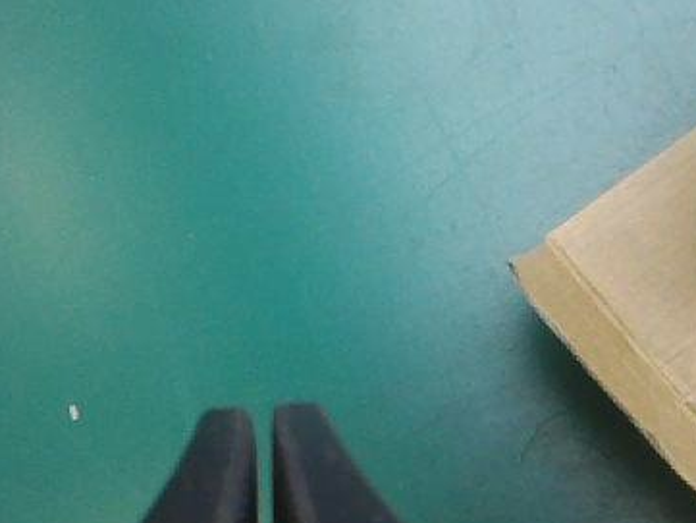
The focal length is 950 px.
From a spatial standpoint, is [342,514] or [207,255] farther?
[207,255]

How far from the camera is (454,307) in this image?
0.41m

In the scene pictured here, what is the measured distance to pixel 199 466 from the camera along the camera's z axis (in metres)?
0.10

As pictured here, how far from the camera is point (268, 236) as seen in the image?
16.95 inches

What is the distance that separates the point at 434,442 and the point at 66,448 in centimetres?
16.6

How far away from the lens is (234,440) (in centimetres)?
10.5

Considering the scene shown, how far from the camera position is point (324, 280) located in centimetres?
42.1

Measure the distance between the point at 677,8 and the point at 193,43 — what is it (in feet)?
0.71

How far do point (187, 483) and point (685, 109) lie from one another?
0.36 metres

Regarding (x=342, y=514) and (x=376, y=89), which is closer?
(x=342, y=514)

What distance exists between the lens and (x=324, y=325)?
417 mm

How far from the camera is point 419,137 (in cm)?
42.7

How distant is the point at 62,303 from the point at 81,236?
3.4 cm

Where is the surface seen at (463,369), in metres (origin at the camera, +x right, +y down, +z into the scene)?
(0.047, 0.044, 0.402)

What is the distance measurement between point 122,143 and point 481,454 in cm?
22.0

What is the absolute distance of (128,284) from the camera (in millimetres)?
439

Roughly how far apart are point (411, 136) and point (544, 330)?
0.335 feet

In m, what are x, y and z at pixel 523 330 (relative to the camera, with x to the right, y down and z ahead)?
(0.071, 0.028, 0.401)

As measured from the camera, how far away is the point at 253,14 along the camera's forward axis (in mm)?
457

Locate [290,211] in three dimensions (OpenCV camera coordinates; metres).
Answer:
(-0.026, -0.023, 0.431)

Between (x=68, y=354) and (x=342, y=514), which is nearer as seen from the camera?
(x=342, y=514)
